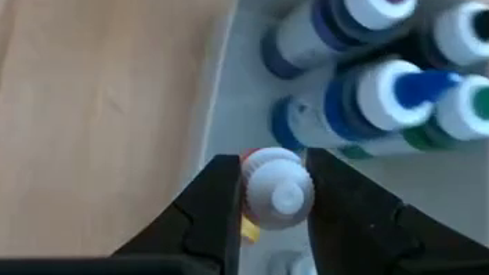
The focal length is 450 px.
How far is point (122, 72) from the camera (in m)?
0.243
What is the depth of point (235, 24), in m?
0.273
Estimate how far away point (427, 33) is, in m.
0.211
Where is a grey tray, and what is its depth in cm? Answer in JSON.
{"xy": [439, 181], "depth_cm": 23.9}
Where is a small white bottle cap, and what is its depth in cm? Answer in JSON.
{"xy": [462, 44], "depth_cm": 19.8}
